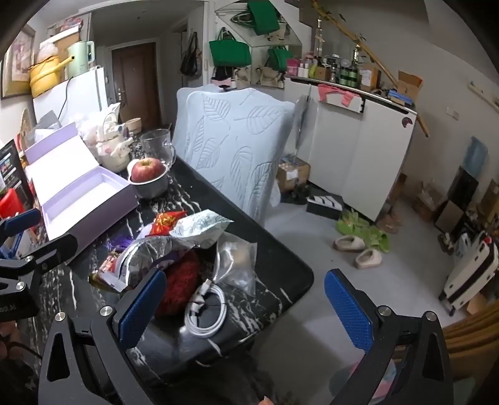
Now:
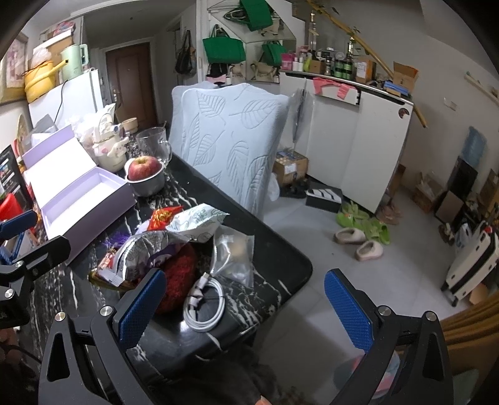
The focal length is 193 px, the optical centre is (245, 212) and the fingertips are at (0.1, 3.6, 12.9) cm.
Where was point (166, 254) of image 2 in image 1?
[169, 260]
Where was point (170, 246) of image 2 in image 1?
[173, 252]
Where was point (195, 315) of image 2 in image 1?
[196, 321]
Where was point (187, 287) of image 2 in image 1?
[190, 292]
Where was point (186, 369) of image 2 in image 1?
[188, 371]
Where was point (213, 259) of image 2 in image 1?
[216, 266]
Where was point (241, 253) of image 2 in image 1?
[244, 261]
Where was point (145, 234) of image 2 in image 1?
[148, 239]
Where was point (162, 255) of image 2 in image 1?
[165, 260]
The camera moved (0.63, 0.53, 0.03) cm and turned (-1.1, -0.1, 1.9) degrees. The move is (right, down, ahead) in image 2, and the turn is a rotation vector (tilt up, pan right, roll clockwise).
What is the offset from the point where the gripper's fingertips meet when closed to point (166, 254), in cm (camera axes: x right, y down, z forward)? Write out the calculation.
Same point in image 1: (169, 260)
Lens distortion: small
Without the rotation = (169, 260) rotated by (1.1, 0.1, -1.9) degrees = (171, 259)
Disparity in x = 171 - 166 = 5 px, too small to triangulate
Depth by eye ~ 21.5 cm
Right of the camera ~ -9.5 cm
Down from the camera ~ 5.1 cm
From the fingertips = (right, down, depth) - fingertips = (-9.5, 5.1, 21.5) - (0.1, 3.6, 12.9) = (-9.6, 1.5, 8.6) cm
Between the fingers? no
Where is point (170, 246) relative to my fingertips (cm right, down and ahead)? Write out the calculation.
Same point in image 1: (173, 252)
Lens distortion: small
Without the rotation = (173, 252) rotated by (1.1, 0.1, -1.9) degrees = (175, 250)
Disparity in x = 175 - 170 = 5 px, too small to triangulate
Depth by eye ~ 21.9 cm
Right of the camera ~ -9.1 cm
Down from the camera ~ 4.1 cm
From the fingertips = (right, down, depth) - fingertips = (-9.1, 4.1, 21.9) - (0.1, 3.6, 12.9) = (-9.2, 0.5, 9.0) cm
Between the fingers? no
